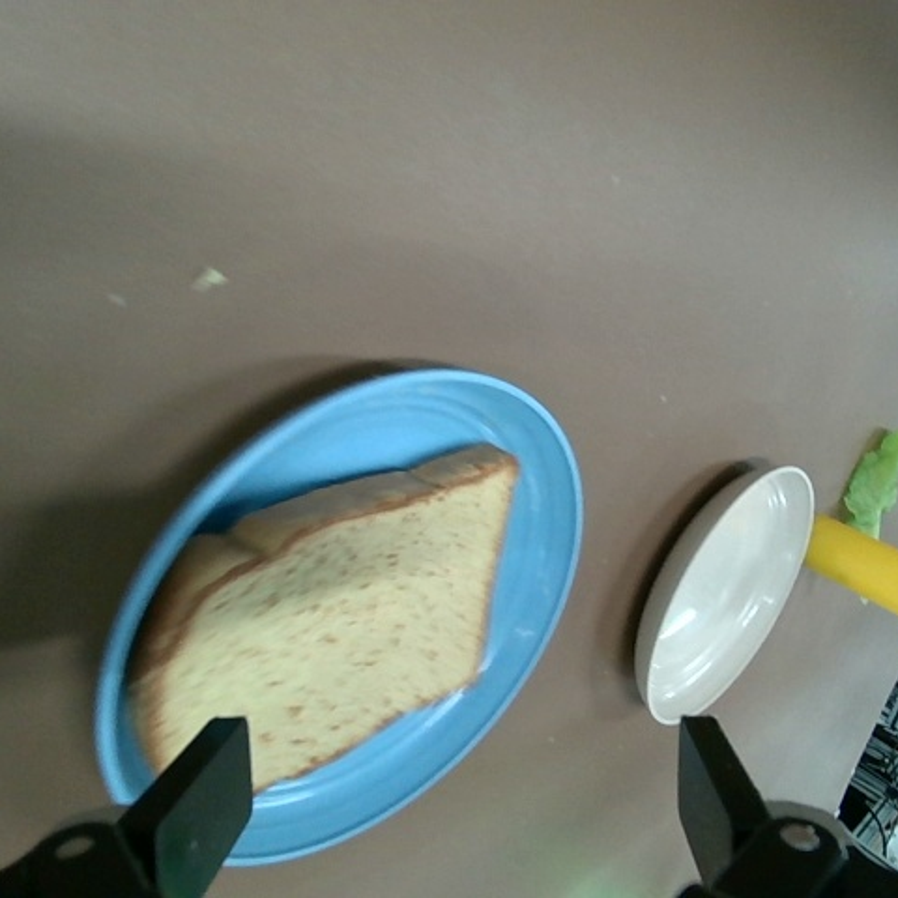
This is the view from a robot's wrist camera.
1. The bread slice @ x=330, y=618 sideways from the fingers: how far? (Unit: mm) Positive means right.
-52
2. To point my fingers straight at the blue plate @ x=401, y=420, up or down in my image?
up
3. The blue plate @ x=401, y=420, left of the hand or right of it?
left
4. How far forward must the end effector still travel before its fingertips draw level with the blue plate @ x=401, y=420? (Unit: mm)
100
